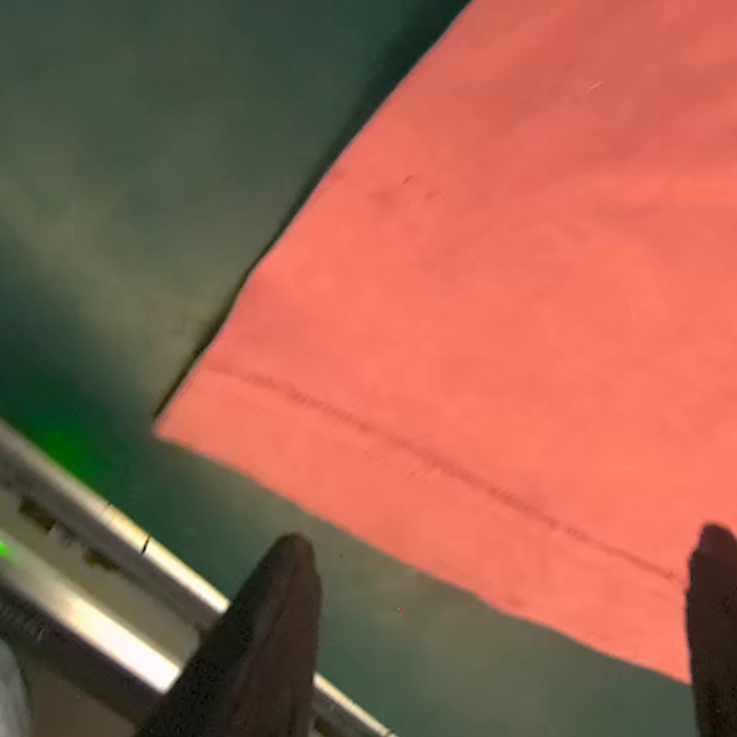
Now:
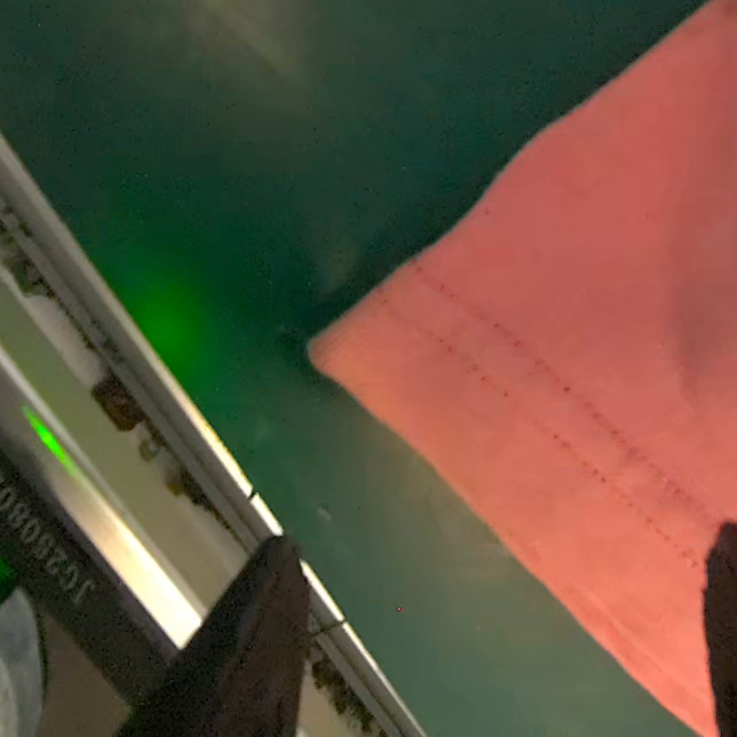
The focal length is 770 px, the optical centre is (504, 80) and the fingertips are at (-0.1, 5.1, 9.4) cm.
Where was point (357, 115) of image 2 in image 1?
[151, 288]
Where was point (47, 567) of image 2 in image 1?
[14, 624]
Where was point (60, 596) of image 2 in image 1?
[26, 640]
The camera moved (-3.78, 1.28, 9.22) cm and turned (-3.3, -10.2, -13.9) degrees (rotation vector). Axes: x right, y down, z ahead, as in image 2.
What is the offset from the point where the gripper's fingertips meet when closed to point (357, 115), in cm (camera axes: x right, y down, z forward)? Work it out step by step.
In image 1: (151, 288)
Lens distortion: small
Corrected for the turn = (151, 288) rotated by (3.3, 10.2, 13.9) degrees = (277, 162)
Parallax in x = 277 − 357 = -80 px
Pixels from centre = 277 − 504 = -227 px
Depth = (focal length × move right − pixels from centre × move ahead) / parallax = (770 × (-3.78) − (-227) × 9.22) / (-80) = (-2910.6 − (-2092.94)) / (-80) = -817.66 / (-80) = 10.2 cm
Right of the camera = (x − centre x) × depth / focal length = (357 − 504) × 10.2 / 770 = -1.9 cm
Down from the camera = (y − centre y) × depth / focal length = (115 − 80) × 10.2 / 770 = 0.5 cm
From the fingertips = (right, down, depth) − fingertips = (-1.9, 0.5, 10.2) − (-0.1, 5.1, 9.4) = (-1.8, -4.6, 0.8) cm
Would closing now pinch that exact spot? no
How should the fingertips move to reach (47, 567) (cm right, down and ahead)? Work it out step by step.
In image 1: (14, 624)
Lens distortion: small, but non-square pixels can throw off triangulation
Estimated depth ≈ 12.0 cm
Right of the camera ≈ -7.2 cm
Down from the camera ≈ 7.1 cm
From the fingertips = (right, down, depth) − fingertips = (-7.2, 7.1, 12.0) − (-0.1, 5.1, 9.4) = (-7.1, 2.0, 2.6) cm
Would closing now pinch that exact spot? no
